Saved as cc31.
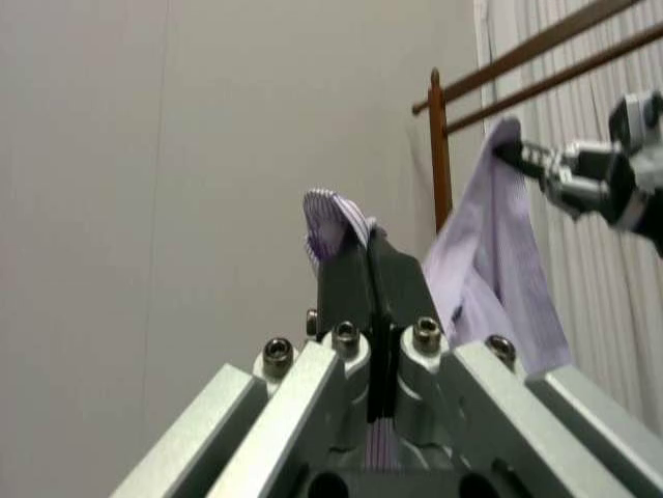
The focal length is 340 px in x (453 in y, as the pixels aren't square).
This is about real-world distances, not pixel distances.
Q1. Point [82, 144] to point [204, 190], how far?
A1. Best guess: 19.2 cm.

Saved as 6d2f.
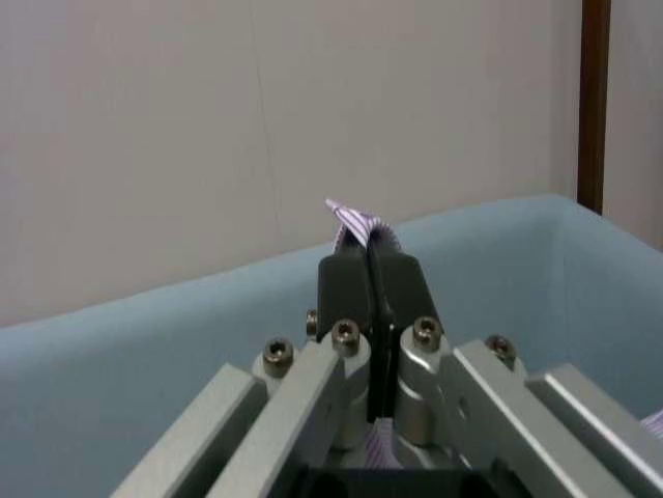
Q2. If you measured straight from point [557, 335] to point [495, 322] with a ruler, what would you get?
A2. The distance is about 14.3 cm.

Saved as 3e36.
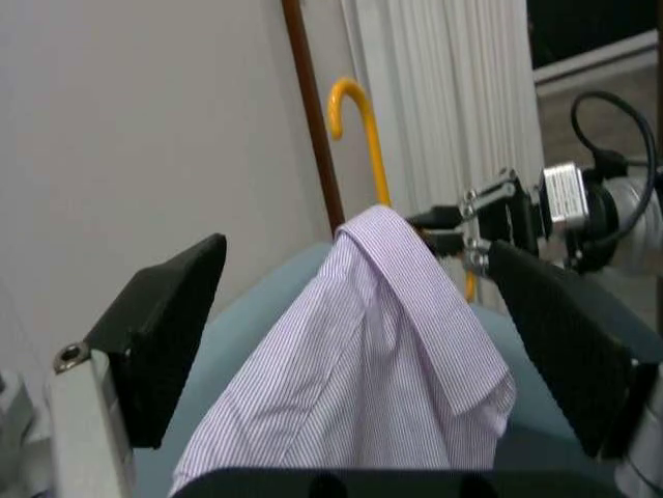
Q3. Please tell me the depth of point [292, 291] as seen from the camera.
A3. About 85.4 cm.

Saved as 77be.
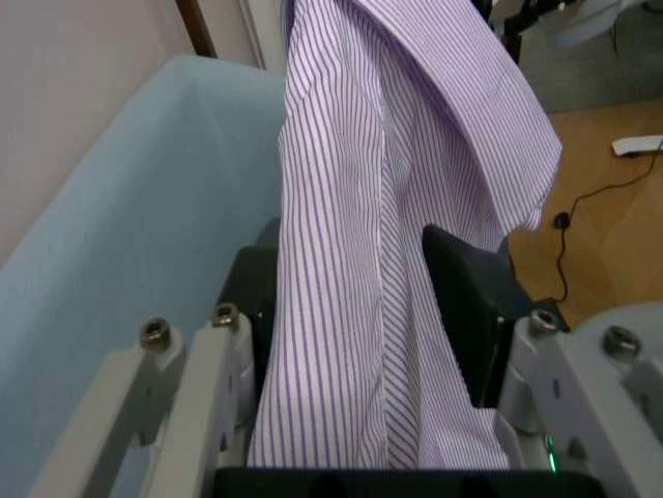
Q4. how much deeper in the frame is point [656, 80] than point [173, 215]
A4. Around 69.7 cm deeper.

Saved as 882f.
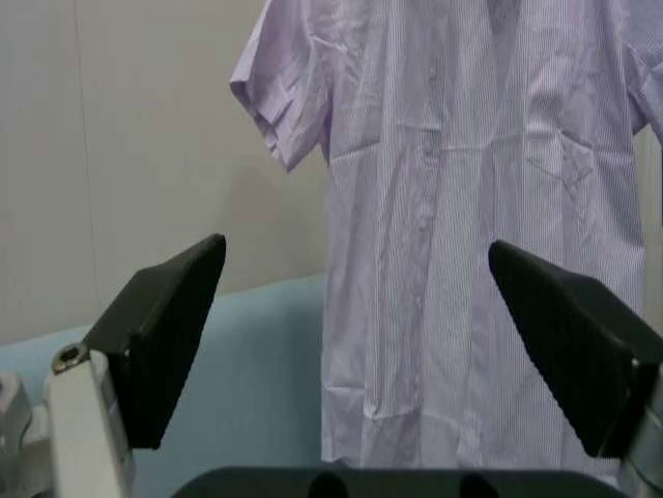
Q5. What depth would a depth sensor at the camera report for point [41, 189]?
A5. Somewhere near 53.2 cm.

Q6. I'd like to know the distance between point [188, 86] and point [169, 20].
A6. About 9.4 cm.

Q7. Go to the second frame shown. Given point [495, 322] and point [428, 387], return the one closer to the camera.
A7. It's point [428, 387].

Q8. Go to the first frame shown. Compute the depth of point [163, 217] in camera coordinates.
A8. Approximately 58.4 cm.

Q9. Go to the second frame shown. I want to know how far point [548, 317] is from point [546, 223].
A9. I'd say 15.2 cm.

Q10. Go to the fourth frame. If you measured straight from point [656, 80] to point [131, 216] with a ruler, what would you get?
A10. My estimate is 194.8 cm.

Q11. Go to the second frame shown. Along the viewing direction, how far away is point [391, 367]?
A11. It's about 10.4 cm away.

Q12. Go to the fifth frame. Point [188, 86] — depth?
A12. That's 64.9 cm.

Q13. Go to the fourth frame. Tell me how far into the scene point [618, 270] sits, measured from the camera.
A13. Approximately 105.6 cm.

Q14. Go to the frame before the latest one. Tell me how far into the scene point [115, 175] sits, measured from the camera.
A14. Point [115, 175] sits about 59.0 cm away.

